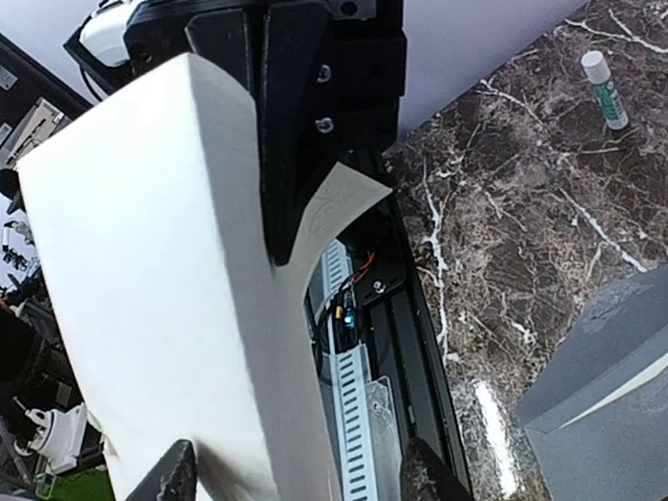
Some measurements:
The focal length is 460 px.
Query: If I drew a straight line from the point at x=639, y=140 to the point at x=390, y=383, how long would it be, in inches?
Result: 13.8 inches
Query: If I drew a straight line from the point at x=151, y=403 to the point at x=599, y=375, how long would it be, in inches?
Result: 13.2 inches
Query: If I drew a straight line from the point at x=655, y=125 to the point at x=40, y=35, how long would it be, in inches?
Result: 31.8 inches
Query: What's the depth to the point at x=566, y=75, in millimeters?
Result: 495 millimeters
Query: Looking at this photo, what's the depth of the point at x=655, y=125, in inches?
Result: 14.6 inches
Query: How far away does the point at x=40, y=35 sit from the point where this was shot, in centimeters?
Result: 53.4 centimeters
